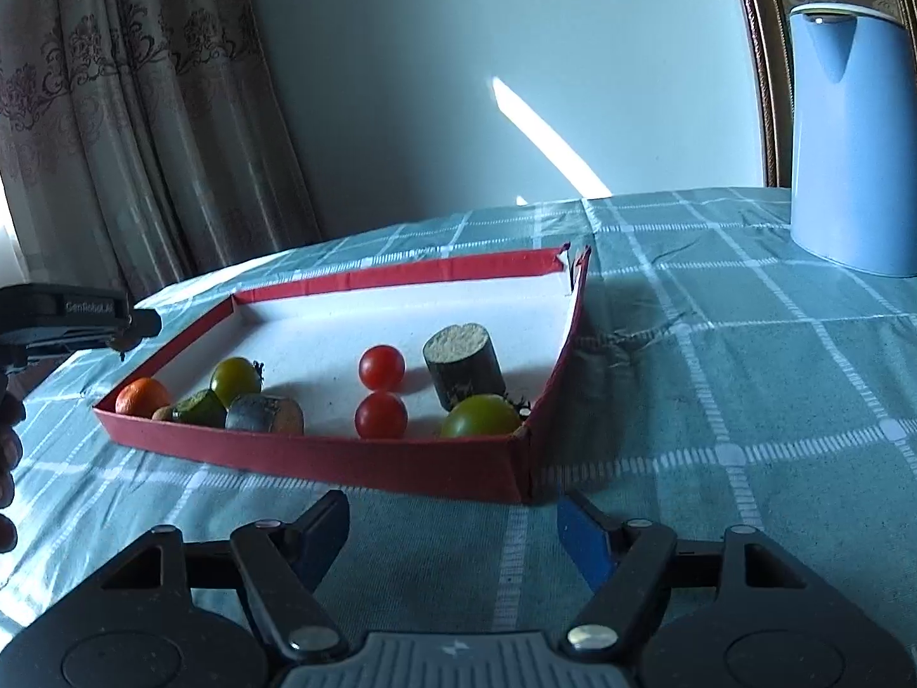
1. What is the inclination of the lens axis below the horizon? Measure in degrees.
around 28 deg
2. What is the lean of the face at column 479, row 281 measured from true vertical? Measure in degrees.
around 22 deg
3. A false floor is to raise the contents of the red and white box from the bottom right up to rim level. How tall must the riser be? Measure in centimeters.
around 3.1 cm
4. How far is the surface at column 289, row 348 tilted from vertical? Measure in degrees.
around 89 deg
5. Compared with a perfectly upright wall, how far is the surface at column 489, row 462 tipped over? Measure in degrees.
around 3 deg
